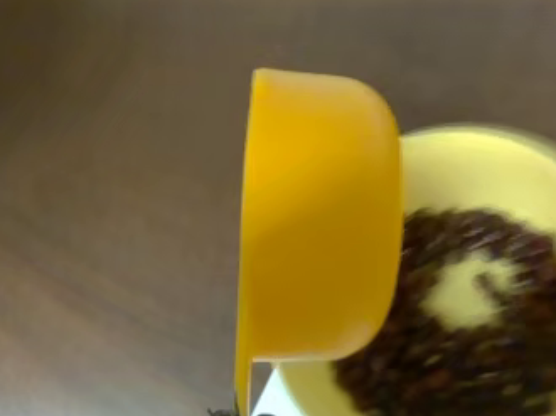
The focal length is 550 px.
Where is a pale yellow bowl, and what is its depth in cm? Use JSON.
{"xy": [475, 165], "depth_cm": 19.4}
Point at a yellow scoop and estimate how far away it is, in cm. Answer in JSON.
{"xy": [320, 196], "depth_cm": 10.8}
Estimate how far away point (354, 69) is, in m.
0.344
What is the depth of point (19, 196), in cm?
50.9
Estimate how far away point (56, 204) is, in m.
0.470
